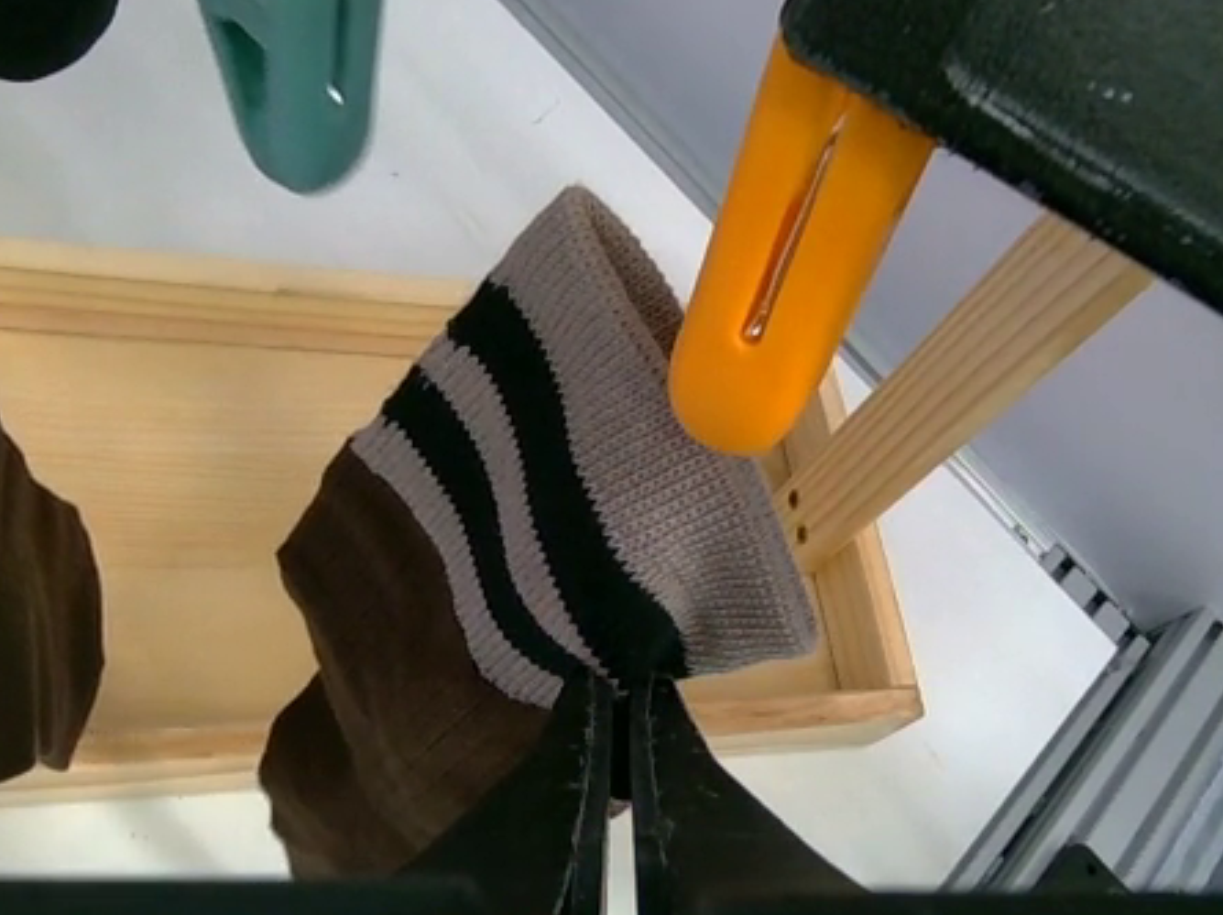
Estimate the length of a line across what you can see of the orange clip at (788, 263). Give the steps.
True size ≈ 1.5 cm
Edge pixels: (716, 229), (858, 296)
Apparent size = √((858 - 716)² + (296 - 229)²) = 157 px
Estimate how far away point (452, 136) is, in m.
0.639
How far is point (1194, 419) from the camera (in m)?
0.621
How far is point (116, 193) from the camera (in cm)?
54.2
